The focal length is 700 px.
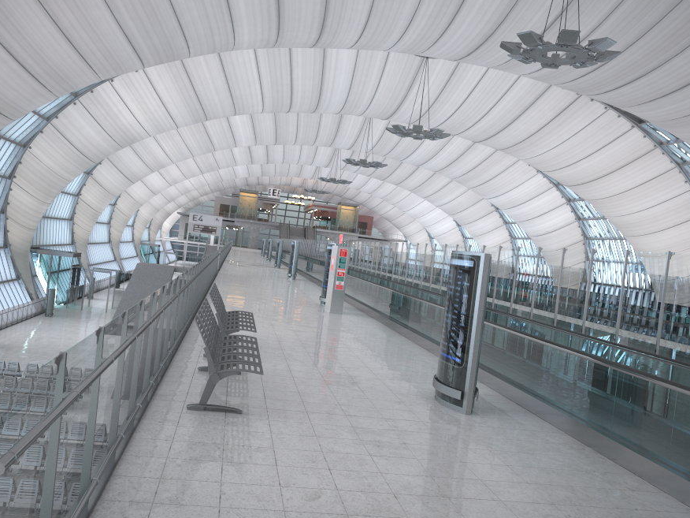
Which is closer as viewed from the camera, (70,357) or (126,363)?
(70,357)

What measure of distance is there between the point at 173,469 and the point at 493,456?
9.70 ft

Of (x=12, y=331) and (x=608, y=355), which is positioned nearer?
(x=608, y=355)

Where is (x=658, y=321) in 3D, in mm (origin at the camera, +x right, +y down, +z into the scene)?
(4026, 798, 8948)

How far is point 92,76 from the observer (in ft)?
101

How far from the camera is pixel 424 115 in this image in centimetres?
5006

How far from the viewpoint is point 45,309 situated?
48.7m

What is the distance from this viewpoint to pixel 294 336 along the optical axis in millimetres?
13176

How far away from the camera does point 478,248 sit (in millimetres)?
16020

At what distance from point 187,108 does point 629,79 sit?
2754 cm

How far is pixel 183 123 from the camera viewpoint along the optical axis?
4901 cm

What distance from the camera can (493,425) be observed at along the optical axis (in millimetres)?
7727

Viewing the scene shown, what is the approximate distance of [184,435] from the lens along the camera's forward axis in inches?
234

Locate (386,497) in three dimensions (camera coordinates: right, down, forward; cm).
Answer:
(30, 171, 503)

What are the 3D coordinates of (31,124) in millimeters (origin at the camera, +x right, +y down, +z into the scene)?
(-18317, -7862, 40762)

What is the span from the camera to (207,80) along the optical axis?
44.2 meters

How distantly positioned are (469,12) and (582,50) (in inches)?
306

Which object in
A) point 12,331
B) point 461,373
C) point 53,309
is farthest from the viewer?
point 53,309

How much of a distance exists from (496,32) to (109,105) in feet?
81.7

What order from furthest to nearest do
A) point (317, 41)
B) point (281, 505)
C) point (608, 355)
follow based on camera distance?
1. point (317, 41)
2. point (608, 355)
3. point (281, 505)

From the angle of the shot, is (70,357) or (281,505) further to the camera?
(281,505)

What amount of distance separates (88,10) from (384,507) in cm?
2607

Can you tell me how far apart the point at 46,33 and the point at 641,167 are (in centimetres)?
3907
